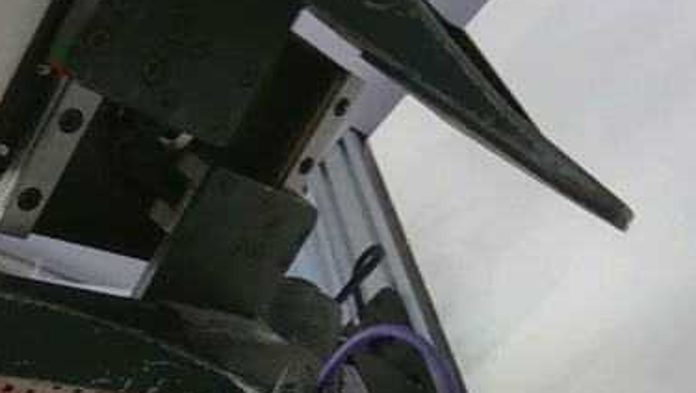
Need to know the nearer one: pixel (689, 251) or pixel (563, 36).
=> Pixel (689, 251)
What's the range from the camera to pixel (88, 138)? No need to be exact.
=> 19 cm
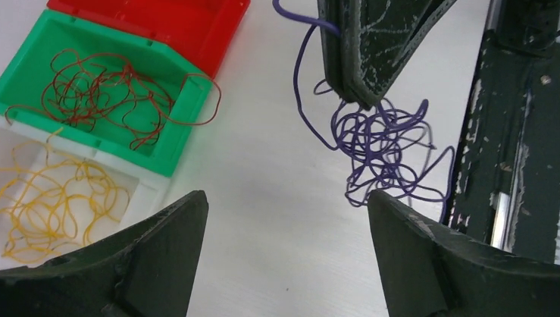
Need to know the nearer one: pixel (407, 223) or pixel (548, 219).
=> Pixel (407, 223)
What's the range from the camera to pixel (141, 253)? No need to be exact.
=> 8 cm
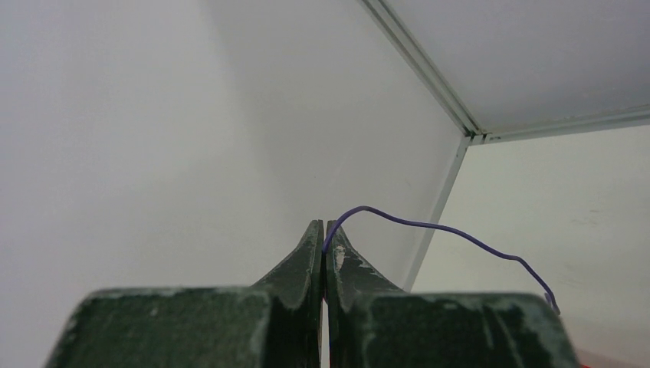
Need to know the nearer one: pixel (70, 37) or pixel (93, 329).
=> Pixel (93, 329)
What's the range from the camera to pixel (628, 198)? No need to be exact.
=> 45 cm
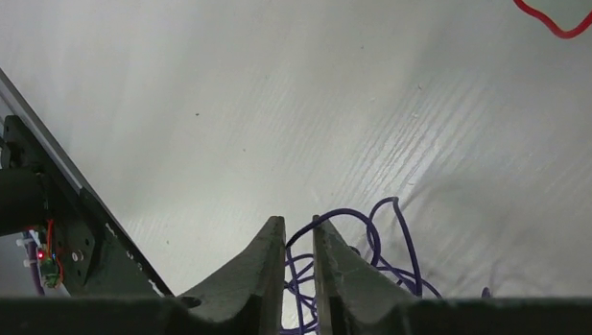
Need to know the nearer one: pixel (323, 27) or pixel (473, 233).
=> Pixel (473, 233)
What's the range from the camera to pixel (451, 207)? No need to be exact.
=> 18 cm
